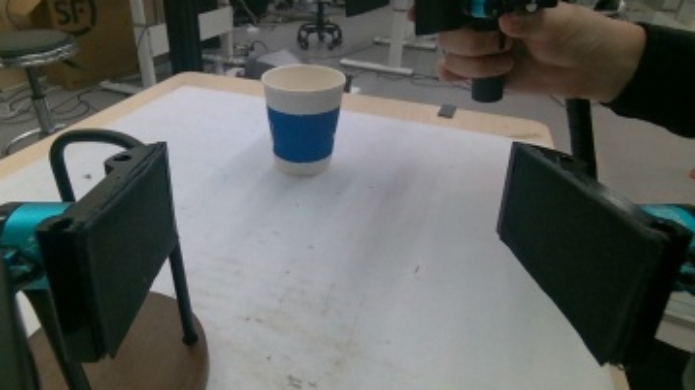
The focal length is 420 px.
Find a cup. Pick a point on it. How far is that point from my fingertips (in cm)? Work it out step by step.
Where the fingertips would meet: at (335, 188), depth ≈ 11.4 cm
Cup: at (309, 150), depth ≈ 40.0 cm
Forward = object depth - fingertip depth = 40.0 - 11.4 = 28.6 cm
Right of the fingertips ≈ 0.0 cm
Down from the fingertips ≈ -1.7 cm
Straight-line distance = √(forward² + right² + down²) = √(28.6² + 0.0² + (-1.7)²) = 28.7 cm
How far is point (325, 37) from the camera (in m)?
3.461
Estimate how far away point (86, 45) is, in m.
2.303
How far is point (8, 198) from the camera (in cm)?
37.6
